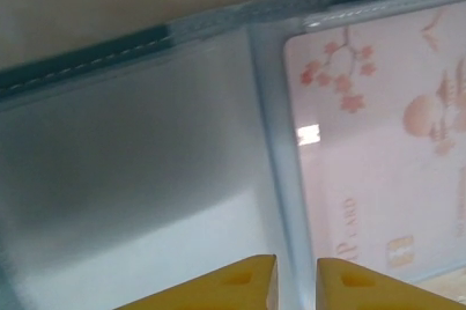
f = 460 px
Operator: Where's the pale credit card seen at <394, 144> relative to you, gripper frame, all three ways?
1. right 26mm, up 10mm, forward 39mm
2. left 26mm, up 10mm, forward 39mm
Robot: 1. right 26mm, up 10mm, forward 39mm
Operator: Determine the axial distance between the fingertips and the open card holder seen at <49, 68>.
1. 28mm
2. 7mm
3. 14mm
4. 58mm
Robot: 1. 28mm
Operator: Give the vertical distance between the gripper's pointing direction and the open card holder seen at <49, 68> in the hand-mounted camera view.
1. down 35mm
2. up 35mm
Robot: 2. up 35mm
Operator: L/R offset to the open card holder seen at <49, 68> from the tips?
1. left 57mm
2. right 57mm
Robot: 1. left 57mm
